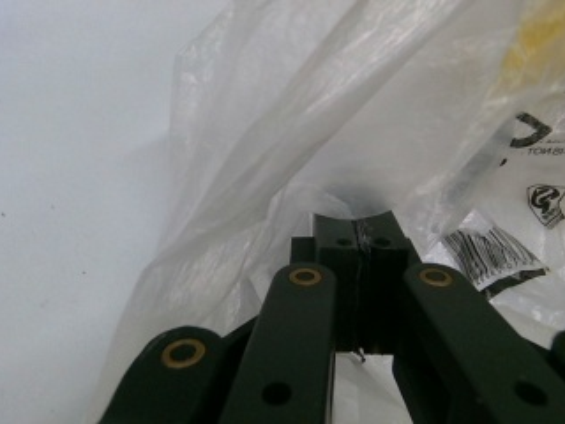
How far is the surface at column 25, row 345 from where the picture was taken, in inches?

The depth is 3.8 inches.

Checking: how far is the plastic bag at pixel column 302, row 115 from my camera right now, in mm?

It's roughly 112 millimeters from the lens.

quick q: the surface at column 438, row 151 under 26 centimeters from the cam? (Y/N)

Y

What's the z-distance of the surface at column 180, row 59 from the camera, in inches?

5.1 inches.

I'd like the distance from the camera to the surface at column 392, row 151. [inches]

I'd estimate 4.6 inches.

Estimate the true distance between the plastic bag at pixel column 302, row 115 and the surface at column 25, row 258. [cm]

My estimate is 8.3 centimeters.

